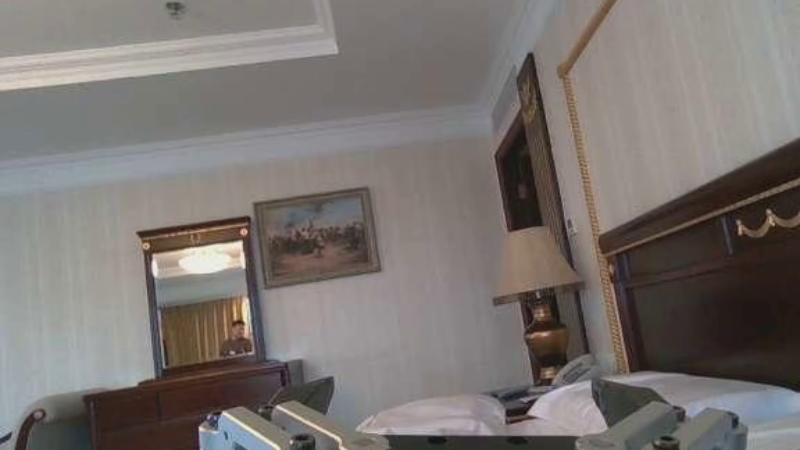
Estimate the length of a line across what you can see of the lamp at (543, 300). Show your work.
Physical span ≈ 52.0 cm
Opposite edges: (506, 239), (567, 340)
Span in the image = √((567 − 506)² + (340 − 239)²) = 118 px
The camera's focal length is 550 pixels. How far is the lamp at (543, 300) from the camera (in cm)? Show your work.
Distance = focal length × physical span ÷ span in the image = 550 × 52.0 ÷ 118 = 242.4 cm
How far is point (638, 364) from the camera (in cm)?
188.0
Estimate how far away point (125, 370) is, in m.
3.357
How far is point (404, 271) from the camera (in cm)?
358.1
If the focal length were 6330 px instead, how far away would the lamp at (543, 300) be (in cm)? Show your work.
Distance = focal length × physical span ÷ span in the image = 6330 × 52.0 ÷ 118 = 2789.5 cm
